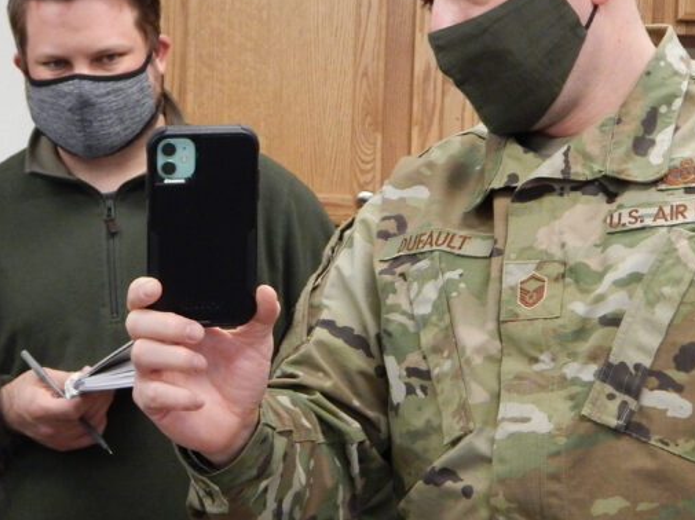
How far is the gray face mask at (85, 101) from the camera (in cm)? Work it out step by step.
Edge pixels: (31, 118), (162, 95)
Actual size ~ 15.3 cm
Apparent size = sqrt((162 - 31)**2 + (118 - 95)**2) = 133 px
Focal length ~ 1750 px
Distance from the camera = focal length * actual size / apparent size = 1750 * 15.3 / 133 = 201.3 cm
